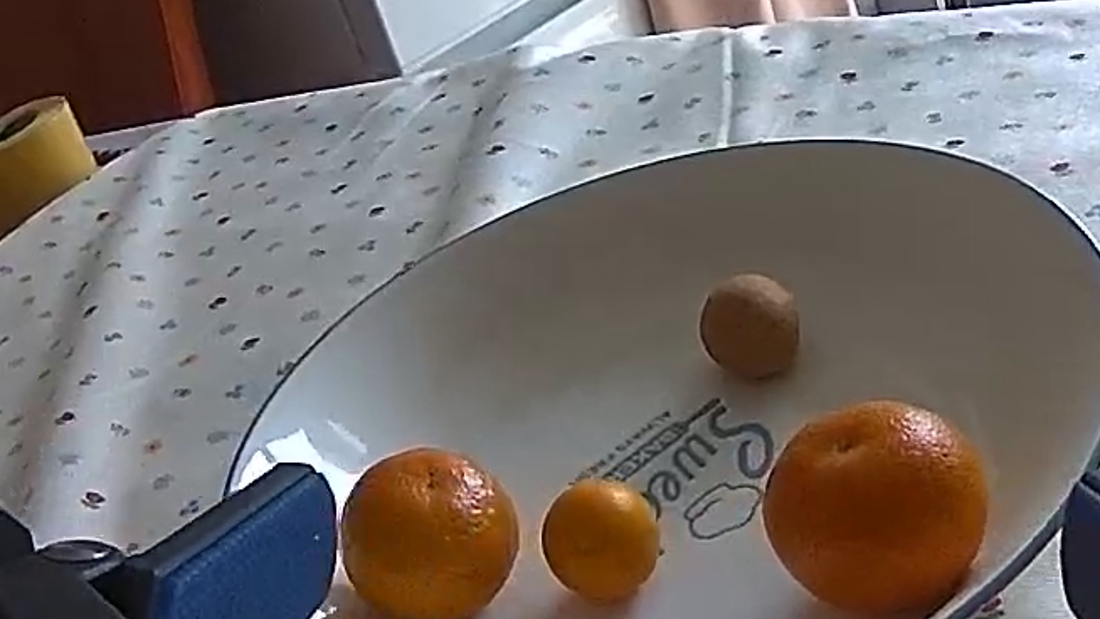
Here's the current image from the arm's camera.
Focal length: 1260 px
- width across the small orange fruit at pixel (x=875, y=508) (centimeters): 4.2
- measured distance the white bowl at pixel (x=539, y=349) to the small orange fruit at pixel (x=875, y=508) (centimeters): 14.5
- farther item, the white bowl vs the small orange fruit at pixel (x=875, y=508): white bowl
